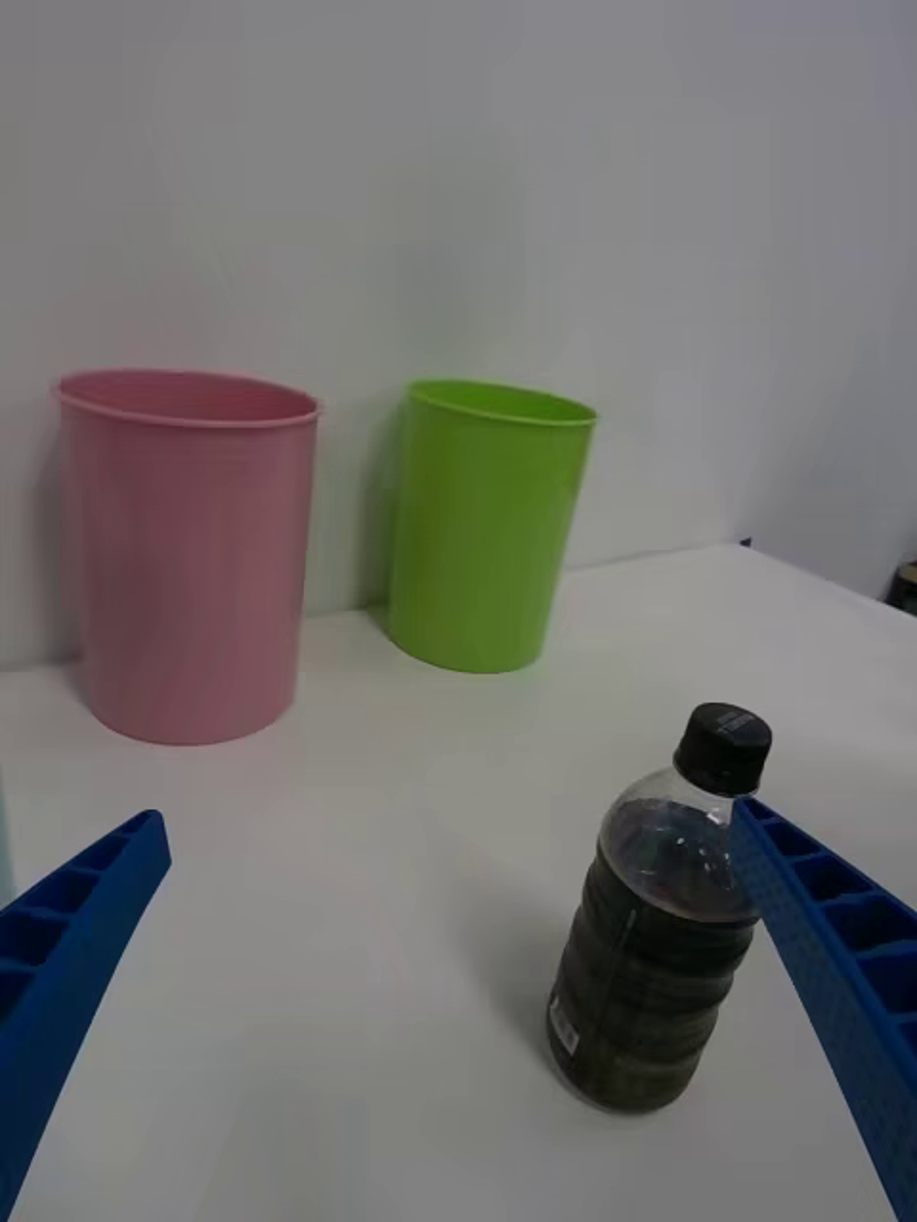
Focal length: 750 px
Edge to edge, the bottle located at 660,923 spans 7 cm.
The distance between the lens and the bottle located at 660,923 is 28 cm.
